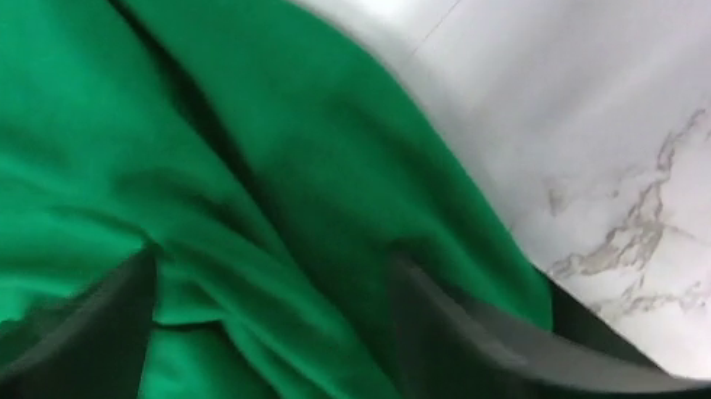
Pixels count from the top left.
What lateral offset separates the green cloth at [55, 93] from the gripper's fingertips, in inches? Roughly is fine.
left 2
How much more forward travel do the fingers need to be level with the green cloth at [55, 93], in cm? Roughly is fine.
2
